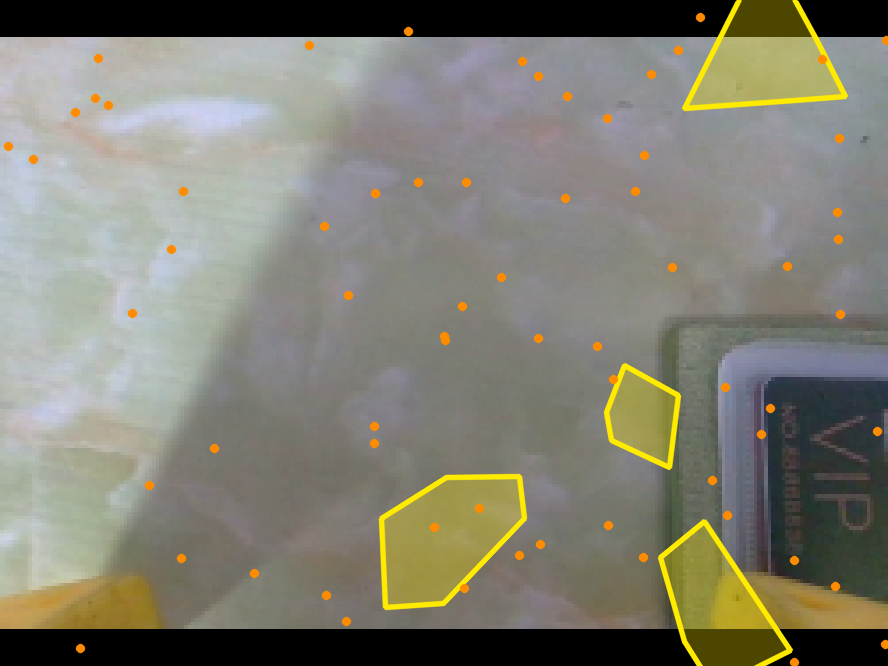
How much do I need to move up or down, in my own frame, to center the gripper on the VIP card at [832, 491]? Up by 0.9 centimeters
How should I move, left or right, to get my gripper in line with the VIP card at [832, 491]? Right
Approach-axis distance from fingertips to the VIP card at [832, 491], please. About 1.0 centimeters
